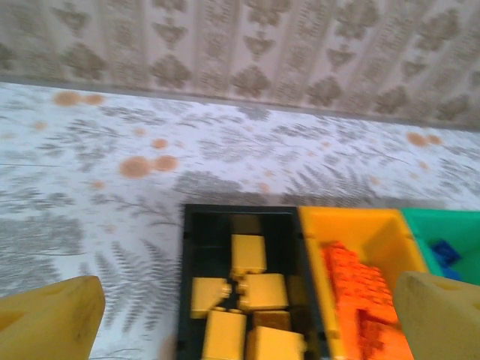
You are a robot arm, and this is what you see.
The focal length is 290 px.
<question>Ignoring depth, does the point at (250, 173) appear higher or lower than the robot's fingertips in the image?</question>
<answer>Higher.</answer>
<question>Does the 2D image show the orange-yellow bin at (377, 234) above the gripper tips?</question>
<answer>Yep.</answer>
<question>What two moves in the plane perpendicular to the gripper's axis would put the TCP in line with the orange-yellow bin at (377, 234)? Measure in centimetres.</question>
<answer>Right 15.7 centimetres and down 13.5 centimetres.</answer>
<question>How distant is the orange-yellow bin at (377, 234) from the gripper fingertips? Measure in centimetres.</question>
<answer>29.7 centimetres.</answer>
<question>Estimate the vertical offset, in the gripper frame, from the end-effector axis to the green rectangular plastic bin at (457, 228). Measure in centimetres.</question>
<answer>Down 13.8 centimetres.</answer>
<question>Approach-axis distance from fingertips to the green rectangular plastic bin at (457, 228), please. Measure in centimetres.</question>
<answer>22.8 centimetres.</answer>
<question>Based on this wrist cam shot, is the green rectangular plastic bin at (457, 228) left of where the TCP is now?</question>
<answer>Nope.</answer>
